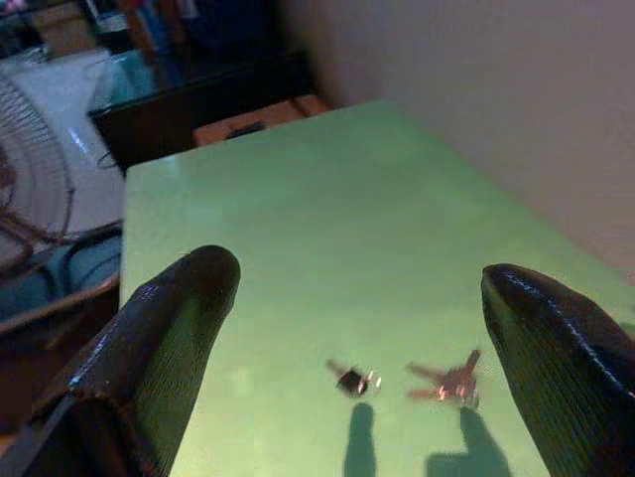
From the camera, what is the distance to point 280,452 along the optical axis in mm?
300

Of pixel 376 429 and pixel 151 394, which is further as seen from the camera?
pixel 376 429

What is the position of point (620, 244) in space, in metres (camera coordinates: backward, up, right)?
(-0.349, -0.001, 0.262)

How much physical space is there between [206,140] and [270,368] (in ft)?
2.196

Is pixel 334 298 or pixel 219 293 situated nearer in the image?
pixel 219 293

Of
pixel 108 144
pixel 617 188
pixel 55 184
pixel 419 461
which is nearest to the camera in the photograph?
pixel 419 461

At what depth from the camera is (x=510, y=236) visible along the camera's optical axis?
0.429 meters

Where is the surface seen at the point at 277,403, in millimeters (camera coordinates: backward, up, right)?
(-327, -132, -37)

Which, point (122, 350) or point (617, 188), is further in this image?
point (617, 188)

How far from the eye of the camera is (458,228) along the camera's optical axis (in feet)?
1.473

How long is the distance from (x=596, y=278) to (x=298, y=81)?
802mm

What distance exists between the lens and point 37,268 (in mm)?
840

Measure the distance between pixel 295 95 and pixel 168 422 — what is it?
1.002 m

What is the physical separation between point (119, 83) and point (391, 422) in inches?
38.53

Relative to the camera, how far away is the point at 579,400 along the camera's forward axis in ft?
0.212

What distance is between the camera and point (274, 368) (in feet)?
1.152

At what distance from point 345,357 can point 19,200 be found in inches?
27.54

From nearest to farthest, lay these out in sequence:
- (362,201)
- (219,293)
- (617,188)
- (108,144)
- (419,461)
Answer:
(219,293), (419,461), (617,188), (362,201), (108,144)

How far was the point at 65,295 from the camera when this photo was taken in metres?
0.794

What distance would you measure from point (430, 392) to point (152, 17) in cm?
114.1

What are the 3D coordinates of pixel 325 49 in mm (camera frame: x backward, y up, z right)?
(-831, 406, 7)

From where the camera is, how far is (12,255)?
2.564 ft

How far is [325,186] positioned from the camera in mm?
539
